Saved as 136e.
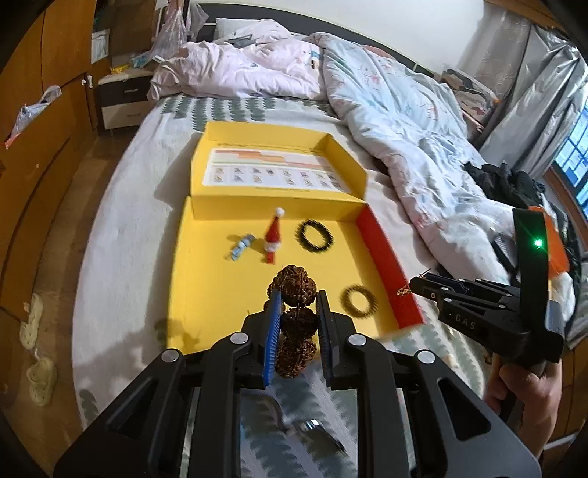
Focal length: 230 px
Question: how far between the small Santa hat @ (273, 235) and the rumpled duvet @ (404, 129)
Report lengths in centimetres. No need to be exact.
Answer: 85 cm

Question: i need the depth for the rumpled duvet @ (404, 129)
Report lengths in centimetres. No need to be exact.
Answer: 83 cm

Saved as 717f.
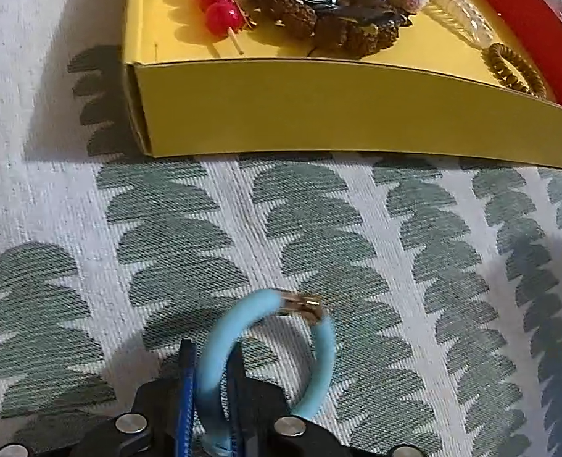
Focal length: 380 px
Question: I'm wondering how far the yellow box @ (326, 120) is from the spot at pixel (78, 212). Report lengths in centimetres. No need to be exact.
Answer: 11 cm

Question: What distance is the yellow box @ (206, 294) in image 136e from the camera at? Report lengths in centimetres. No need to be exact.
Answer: 29 cm

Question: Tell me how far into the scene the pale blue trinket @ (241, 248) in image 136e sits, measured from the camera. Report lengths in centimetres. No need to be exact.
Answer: 34 cm

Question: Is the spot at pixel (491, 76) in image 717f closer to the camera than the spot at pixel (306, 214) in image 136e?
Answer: yes

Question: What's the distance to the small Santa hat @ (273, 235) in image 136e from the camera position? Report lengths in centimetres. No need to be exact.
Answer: 34 cm

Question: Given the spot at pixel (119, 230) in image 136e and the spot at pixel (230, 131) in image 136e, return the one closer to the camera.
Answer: the spot at pixel (119, 230) in image 136e

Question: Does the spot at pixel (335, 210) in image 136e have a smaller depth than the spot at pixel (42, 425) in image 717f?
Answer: no

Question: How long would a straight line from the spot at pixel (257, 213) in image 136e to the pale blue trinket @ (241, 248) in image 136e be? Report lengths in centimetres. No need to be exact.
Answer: 8 cm

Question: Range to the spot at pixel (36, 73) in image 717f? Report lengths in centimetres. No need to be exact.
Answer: 15 cm

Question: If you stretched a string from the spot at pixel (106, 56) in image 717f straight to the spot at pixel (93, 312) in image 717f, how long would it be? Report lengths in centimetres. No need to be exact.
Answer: 13 cm

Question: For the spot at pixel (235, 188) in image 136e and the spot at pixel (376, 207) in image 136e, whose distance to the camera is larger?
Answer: the spot at pixel (376, 207) in image 136e

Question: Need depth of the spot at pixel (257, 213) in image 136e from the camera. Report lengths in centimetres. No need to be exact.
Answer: 39 cm

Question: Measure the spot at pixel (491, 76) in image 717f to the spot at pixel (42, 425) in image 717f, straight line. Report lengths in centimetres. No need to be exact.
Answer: 32 cm

